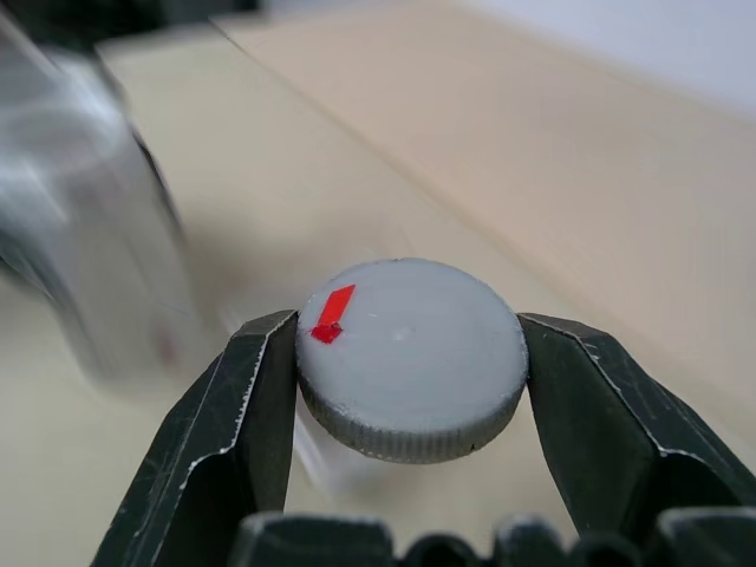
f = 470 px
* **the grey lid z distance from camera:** 8cm
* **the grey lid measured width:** 4cm
